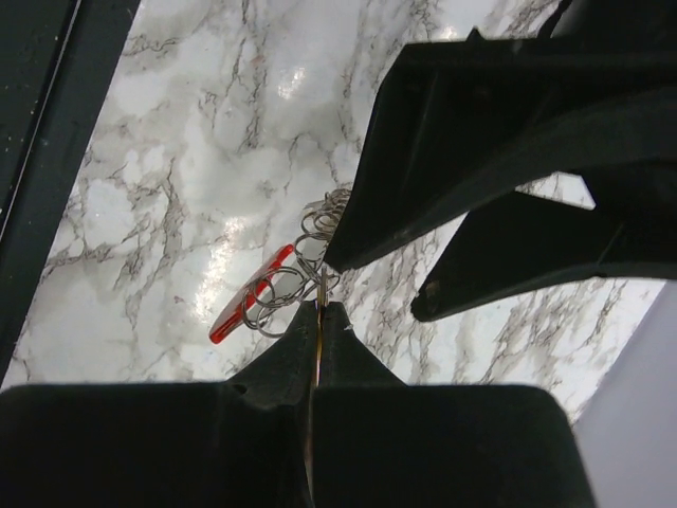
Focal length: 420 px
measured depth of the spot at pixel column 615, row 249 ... 158 mm
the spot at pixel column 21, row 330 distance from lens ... 350 mm
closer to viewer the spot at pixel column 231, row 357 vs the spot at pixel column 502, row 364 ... the spot at pixel column 231, row 357
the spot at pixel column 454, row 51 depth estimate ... 134 mm
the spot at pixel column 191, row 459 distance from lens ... 31 mm
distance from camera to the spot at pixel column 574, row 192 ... 481 mm
